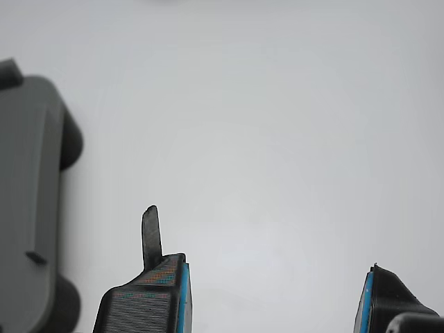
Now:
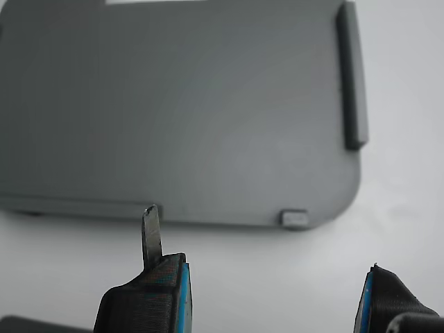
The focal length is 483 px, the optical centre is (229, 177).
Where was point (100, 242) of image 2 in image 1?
out of view
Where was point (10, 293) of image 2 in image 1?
out of view
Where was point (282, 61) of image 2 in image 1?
[0, 179]
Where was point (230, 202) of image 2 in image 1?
out of view
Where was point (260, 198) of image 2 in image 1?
out of view
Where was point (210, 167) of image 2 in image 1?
out of view
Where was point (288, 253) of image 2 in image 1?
out of view
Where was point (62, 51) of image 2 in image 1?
out of view
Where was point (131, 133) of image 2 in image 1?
out of view
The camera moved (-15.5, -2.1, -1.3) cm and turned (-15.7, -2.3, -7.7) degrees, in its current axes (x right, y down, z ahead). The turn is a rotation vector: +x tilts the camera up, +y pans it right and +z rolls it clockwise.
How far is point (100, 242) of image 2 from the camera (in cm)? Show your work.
Match in image 1: out of view, so can't triangulate
Depth ≈ 30.3 cm
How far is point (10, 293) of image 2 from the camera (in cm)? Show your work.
Match in image 1: out of view, so can't triangulate
Depth ≈ 30.0 cm
